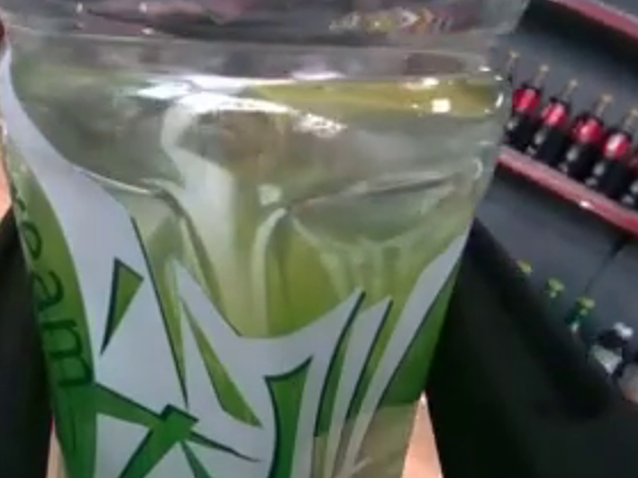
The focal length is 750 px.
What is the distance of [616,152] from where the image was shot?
74.76 inches

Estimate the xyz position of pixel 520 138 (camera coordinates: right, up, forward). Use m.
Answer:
(0.487, 0.253, 1.995)

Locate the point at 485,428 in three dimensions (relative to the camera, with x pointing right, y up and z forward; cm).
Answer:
(1.9, -2.2, 9.3)

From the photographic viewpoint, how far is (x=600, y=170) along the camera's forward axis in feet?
6.270

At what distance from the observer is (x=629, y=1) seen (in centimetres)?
203.7

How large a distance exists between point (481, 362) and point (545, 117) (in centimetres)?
195.6

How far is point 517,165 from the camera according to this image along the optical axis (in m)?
1.923

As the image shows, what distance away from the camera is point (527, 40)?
2.010 meters

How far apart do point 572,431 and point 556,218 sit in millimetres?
1971

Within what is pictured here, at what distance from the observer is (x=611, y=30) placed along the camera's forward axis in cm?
194.1

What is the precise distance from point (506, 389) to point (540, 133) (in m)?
1.963

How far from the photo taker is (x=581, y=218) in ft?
6.437

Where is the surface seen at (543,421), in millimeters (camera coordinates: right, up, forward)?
(23, -20, 86)

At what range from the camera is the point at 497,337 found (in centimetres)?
9.8

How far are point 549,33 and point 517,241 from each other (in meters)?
0.521

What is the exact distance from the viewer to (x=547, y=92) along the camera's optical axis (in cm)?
198.0
